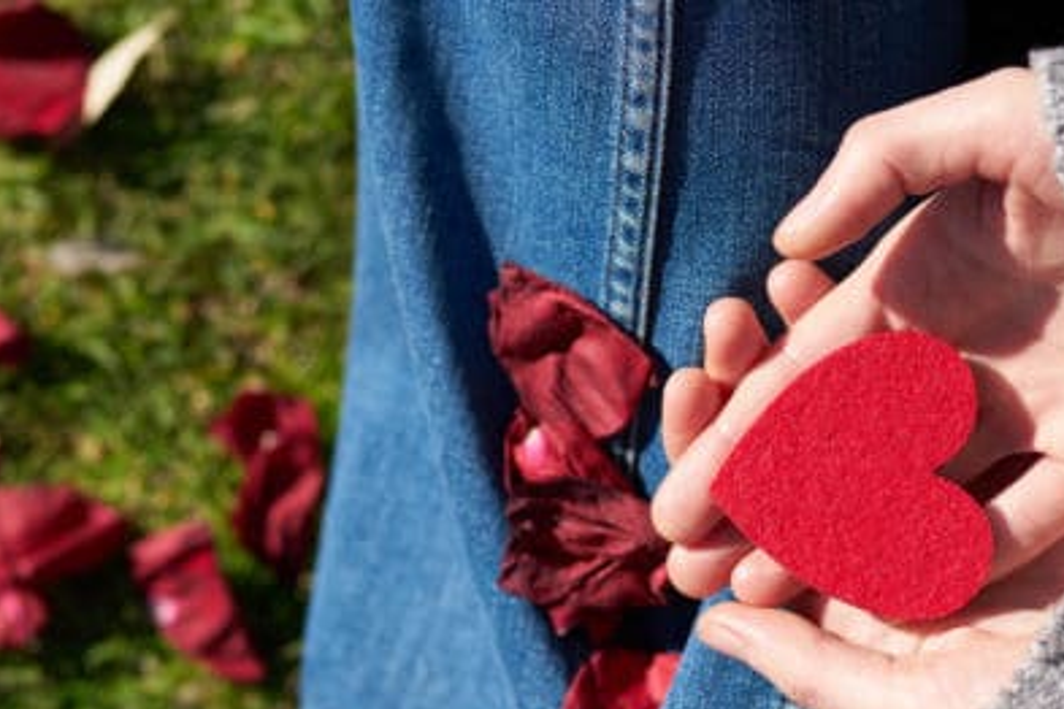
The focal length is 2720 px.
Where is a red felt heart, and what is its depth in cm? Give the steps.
Pixel: (867, 480)
Edge pixels: (843, 347), (894, 618)
Size in pixels = sqrt((894 - 843)^2 + (618 - 347)^2) = 276 px
True size ≈ 6.7 cm
Distance from the camera = focal length * true size / size in pixels = 2720 * 6.7 / 276 = 66.0 cm
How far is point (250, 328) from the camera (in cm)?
95.9
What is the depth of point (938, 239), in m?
0.66
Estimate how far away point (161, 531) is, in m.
0.95
